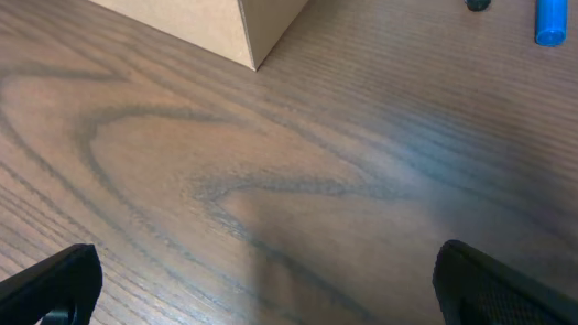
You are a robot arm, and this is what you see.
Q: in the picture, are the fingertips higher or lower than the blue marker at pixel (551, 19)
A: lower
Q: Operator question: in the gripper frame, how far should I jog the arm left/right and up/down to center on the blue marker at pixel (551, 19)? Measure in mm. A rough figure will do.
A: right by 173, up by 48
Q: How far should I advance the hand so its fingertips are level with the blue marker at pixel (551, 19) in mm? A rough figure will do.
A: 153
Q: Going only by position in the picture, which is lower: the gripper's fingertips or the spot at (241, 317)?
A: the spot at (241, 317)
